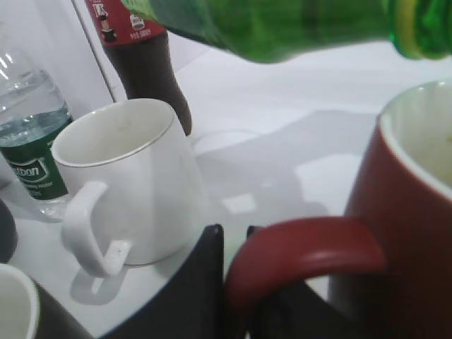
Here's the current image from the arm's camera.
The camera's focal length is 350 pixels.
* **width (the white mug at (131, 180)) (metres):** 0.084
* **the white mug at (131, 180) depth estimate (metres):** 0.198
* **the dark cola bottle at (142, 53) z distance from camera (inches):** 11.3
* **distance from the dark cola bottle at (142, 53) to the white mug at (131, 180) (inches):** 5.3
